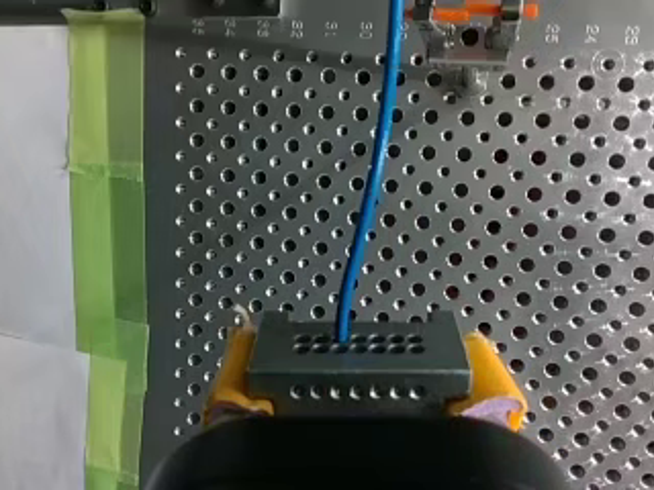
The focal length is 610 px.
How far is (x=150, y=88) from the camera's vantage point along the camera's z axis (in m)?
0.380

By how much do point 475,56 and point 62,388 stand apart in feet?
1.152

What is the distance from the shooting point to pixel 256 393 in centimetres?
11.8

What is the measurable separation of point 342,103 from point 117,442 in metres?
0.271

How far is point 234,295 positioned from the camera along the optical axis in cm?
38.6

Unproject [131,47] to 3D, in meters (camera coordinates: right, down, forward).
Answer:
(-0.117, -0.118, 0.379)

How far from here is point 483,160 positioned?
34.2cm

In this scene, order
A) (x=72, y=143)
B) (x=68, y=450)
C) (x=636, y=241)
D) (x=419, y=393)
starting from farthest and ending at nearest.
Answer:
1. (x=68, y=450)
2. (x=72, y=143)
3. (x=636, y=241)
4. (x=419, y=393)

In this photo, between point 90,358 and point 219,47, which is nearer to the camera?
point 219,47

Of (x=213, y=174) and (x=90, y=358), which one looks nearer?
(x=213, y=174)

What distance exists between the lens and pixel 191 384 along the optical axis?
403 millimetres

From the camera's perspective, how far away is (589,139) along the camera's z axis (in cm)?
32.9

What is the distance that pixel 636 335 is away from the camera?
337 mm

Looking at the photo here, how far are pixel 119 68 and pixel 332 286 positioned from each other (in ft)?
0.606

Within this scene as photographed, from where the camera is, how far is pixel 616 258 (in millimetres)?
334

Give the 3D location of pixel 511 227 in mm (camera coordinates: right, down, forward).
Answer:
(104, -10, 344)

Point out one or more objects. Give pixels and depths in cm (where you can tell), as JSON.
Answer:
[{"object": "connector", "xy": [360, 358], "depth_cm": 11.8}, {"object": "orange-and-grey fitting", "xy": [469, 25]}]

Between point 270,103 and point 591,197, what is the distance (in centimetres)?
18.9
